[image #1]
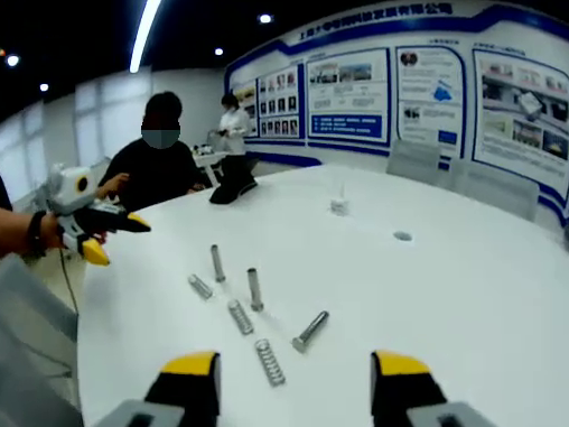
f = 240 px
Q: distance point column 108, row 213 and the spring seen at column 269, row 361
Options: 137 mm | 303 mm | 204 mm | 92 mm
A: 303 mm
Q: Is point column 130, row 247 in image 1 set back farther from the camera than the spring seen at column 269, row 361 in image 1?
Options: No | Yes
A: Yes
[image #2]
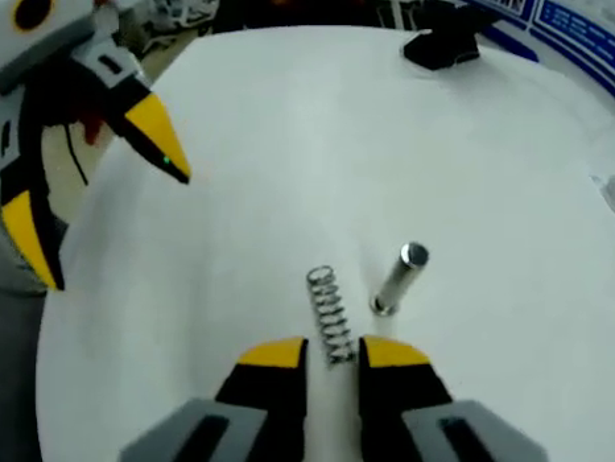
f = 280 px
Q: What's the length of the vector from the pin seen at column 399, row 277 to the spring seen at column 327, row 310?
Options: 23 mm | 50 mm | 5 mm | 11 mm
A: 50 mm
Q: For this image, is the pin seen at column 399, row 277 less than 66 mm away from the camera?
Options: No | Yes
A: No
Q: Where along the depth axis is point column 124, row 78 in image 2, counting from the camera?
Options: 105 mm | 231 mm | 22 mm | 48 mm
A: 105 mm
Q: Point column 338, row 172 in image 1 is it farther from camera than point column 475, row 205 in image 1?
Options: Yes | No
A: Yes
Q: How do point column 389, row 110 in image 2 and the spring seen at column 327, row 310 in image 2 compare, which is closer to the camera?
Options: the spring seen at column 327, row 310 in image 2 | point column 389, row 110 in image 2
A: the spring seen at column 327, row 310 in image 2
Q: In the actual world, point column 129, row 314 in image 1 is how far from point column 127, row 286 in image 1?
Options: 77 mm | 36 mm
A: 77 mm
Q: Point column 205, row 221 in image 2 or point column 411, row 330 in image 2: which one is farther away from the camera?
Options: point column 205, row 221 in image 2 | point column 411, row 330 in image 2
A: point column 205, row 221 in image 2
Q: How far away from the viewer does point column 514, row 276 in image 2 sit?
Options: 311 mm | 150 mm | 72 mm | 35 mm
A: 150 mm
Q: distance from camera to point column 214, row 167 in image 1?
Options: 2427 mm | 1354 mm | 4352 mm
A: 2427 mm
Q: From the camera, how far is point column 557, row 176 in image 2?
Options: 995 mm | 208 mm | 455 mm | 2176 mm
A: 208 mm
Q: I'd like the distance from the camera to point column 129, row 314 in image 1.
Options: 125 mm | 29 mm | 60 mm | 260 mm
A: 260 mm
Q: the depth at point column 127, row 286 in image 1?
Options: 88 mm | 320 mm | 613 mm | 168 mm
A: 320 mm
